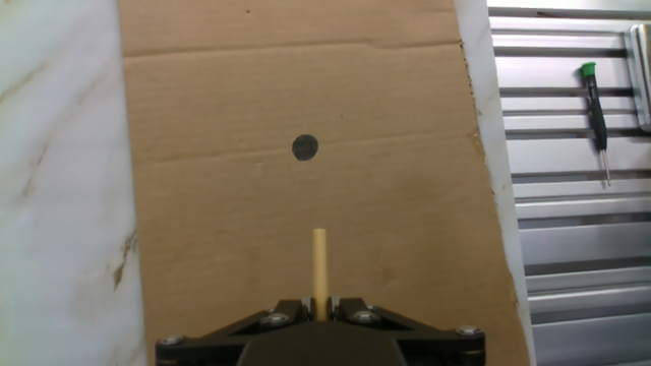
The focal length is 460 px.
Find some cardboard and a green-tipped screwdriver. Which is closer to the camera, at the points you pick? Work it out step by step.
Cardboard: pixel (254, 72), depth ≈ 37.7 cm
Green-tipped screwdriver: pixel (595, 113), depth ≈ 42.8 cm
Depths: 37.7 < 42.8
Closer to the camera: cardboard
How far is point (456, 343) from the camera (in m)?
0.116
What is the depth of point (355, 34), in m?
0.397
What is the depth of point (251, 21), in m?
0.384
